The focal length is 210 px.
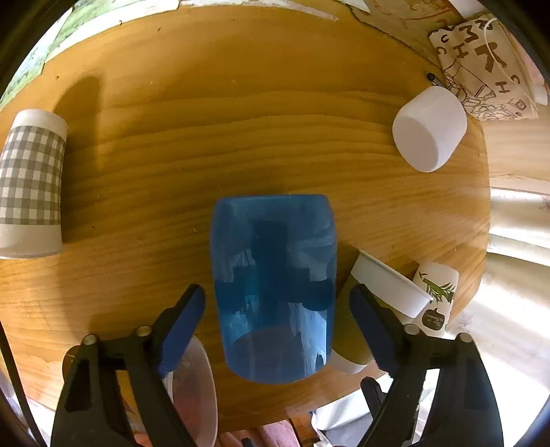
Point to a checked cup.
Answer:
[31, 182]

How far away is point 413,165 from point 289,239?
153 mm

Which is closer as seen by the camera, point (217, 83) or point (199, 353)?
point (217, 83)

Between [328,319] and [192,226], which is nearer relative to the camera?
[328,319]

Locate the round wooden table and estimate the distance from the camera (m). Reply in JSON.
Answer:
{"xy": [241, 120], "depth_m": 0.124}

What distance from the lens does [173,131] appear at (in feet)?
0.368

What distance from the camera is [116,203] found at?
108 millimetres

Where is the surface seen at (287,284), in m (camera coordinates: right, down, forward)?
(0.005, 0.023, 0.089)

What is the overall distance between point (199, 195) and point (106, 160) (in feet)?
0.237

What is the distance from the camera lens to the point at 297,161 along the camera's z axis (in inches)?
5.48

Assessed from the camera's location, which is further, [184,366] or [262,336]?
[184,366]

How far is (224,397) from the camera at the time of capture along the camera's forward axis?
155 mm

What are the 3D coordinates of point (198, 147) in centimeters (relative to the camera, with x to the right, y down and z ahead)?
(-4.8, -5.2, 11.9)

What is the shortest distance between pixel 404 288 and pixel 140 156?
18.5cm

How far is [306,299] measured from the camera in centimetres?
9.2

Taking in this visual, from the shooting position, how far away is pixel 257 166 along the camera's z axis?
0.132 metres

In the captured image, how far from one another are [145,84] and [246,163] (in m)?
0.096

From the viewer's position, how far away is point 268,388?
0.548 ft

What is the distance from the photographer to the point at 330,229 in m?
0.098

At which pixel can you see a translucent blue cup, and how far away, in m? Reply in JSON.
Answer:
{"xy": [273, 289], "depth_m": 0.089}
